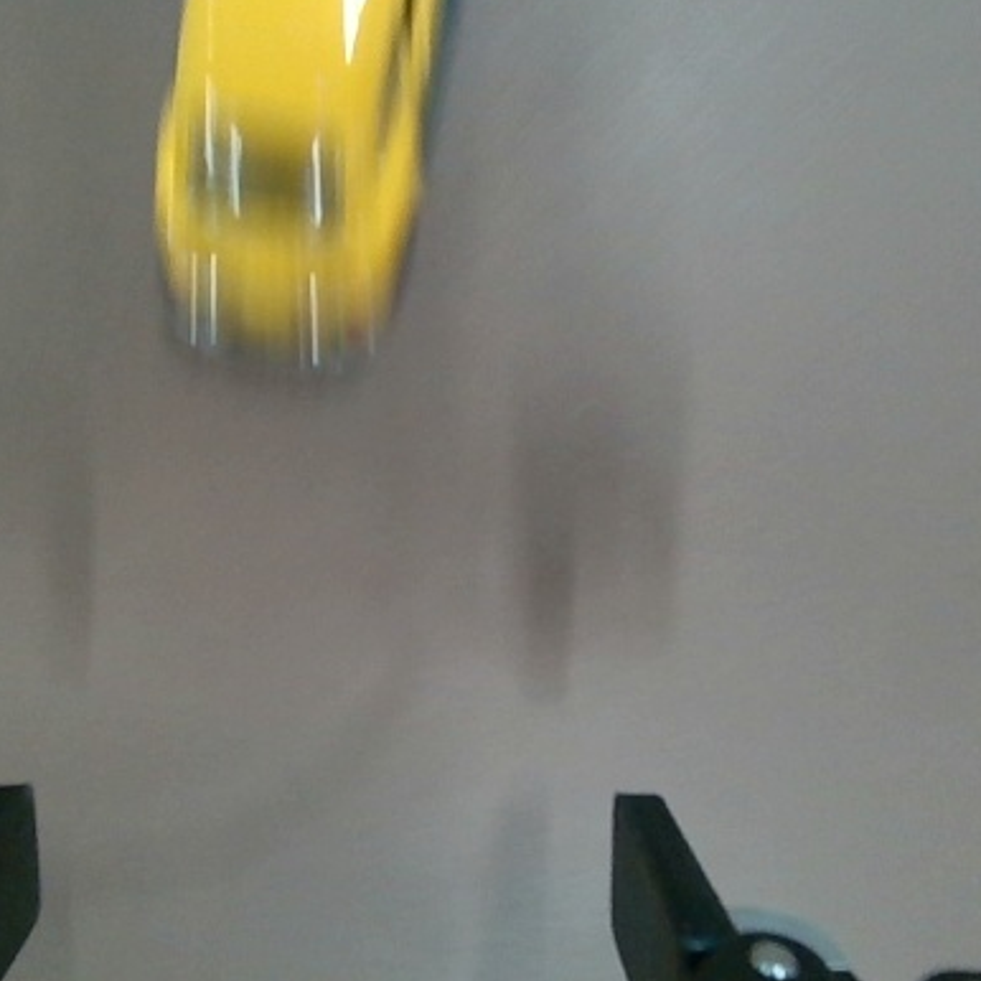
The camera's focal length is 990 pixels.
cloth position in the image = cloth not visible
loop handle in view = N
car in frame = Y
